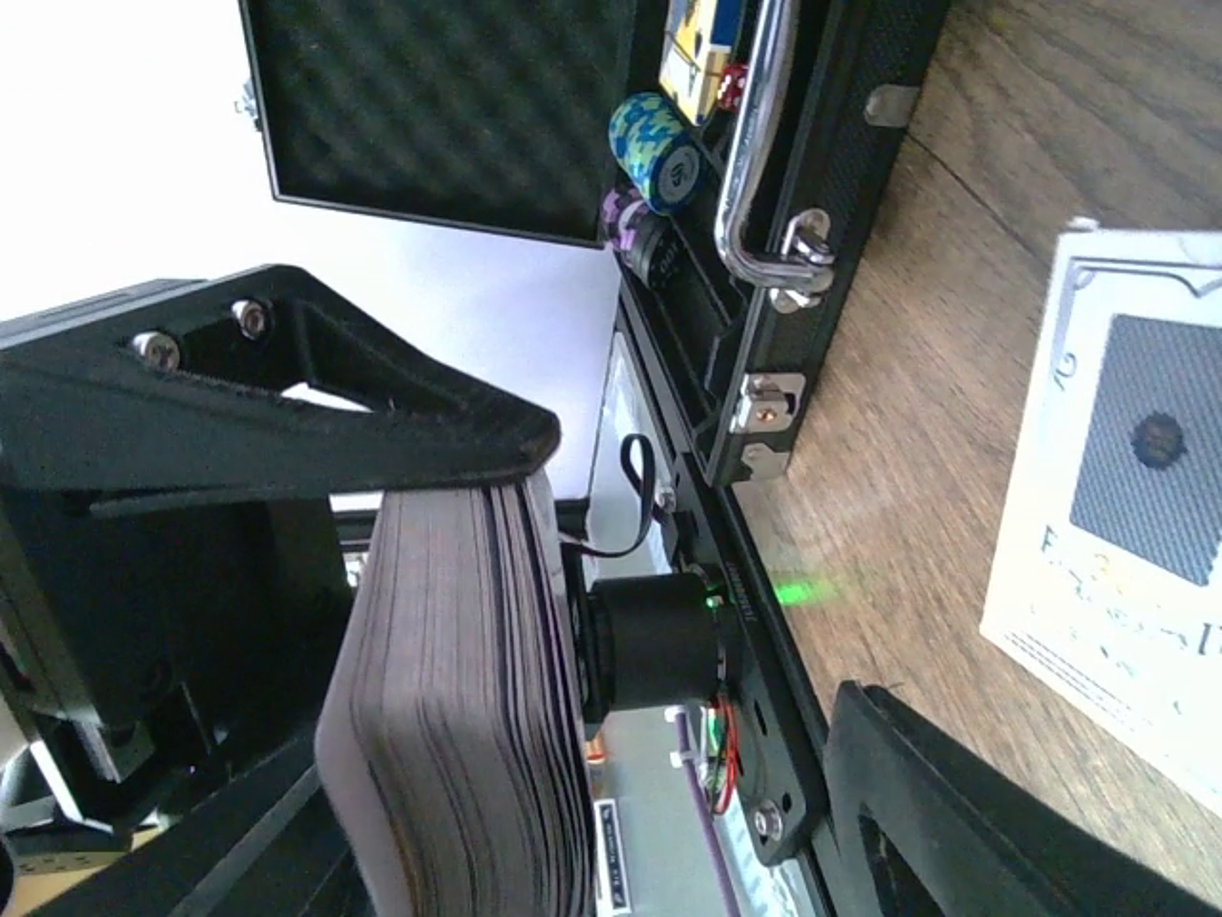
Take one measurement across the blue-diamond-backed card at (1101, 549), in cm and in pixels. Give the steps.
True span ≈ 9.0 cm
Edge pixels: (1101, 232), (1101, 723)
Span in pixels = 723 − 232 = 491 px
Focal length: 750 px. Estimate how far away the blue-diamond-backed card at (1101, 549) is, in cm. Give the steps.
Depth = focal length × true span ÷ span in pixels = 750 × 9.0 ÷ 491 = 13.7 cm
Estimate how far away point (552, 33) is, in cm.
39.0
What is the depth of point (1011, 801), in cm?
6.3
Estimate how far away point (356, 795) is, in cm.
7.2
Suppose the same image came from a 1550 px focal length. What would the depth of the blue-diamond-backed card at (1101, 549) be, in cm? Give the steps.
Depth = focal length × true span ÷ span in pixels = 1550 × 9.0 ÷ 491 = 28.4 cm
